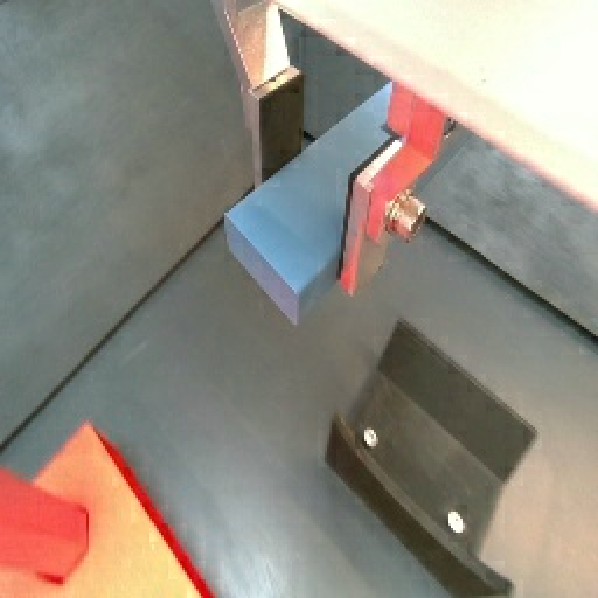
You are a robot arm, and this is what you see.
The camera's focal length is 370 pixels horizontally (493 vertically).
Prompt: i need the depth for the spot at 302,99
Report lengths in cm. Digits only.
Response: 14.6

Prompt: How far away from the viewer does the spot at 64,484 sit? Report lengths in cm. Digits only.
Response: 24.6

Prompt: What is the depth value of the spot at 202,512? Report lengths in cm. Digits only.
Response: 28.5

Prompt: Give me the range from the camera to the spot at 47,304. Report lengths in cm. Digits only.
Response: 31.4

